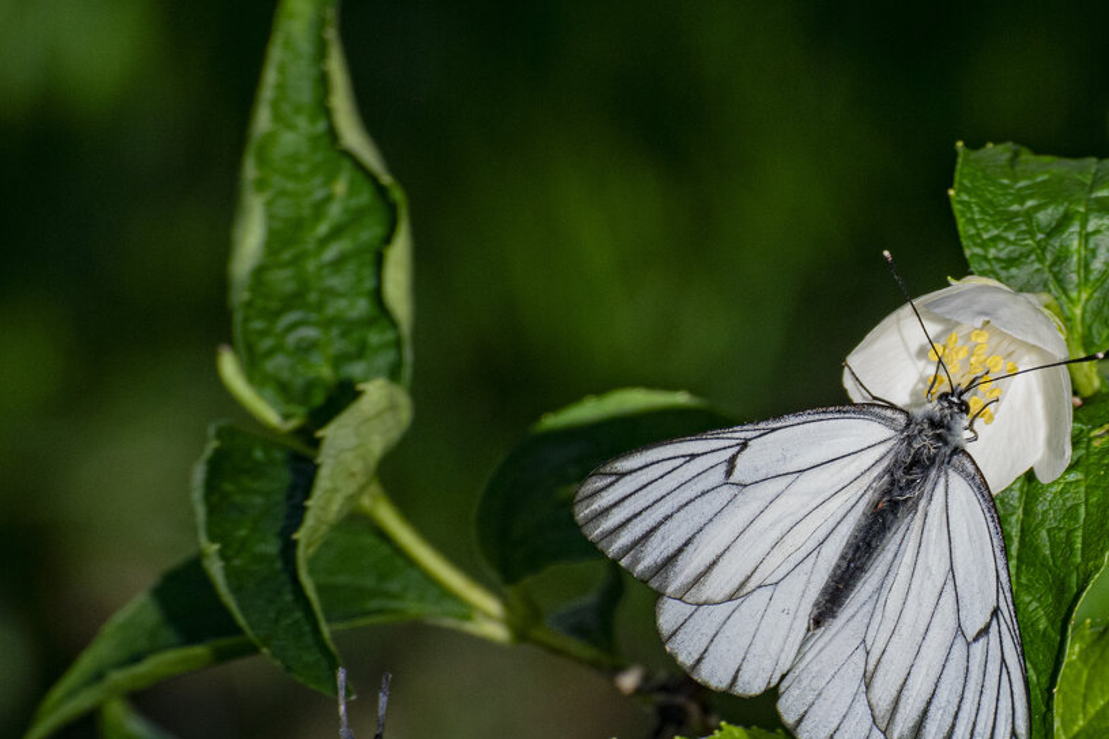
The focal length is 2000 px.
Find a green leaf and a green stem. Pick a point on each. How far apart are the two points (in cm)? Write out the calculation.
Green leaf: at (1057, 584), depth ≈ 16.5 cm
Green stem: at (470, 589), depth ≈ 22.1 cm
Offset across the image ≈ 5.5 cm
Depth offset = 22.1 − 16.5 = 5.6 cm
Distance = √(offset across the image² + depth offset²) = √(5.5² + 5.6²) = 7.8 cm
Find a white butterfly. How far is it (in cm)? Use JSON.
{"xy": [844, 568], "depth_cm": 18.9}
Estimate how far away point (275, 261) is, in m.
0.212
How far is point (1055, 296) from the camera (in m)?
0.178
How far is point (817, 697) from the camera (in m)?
0.177
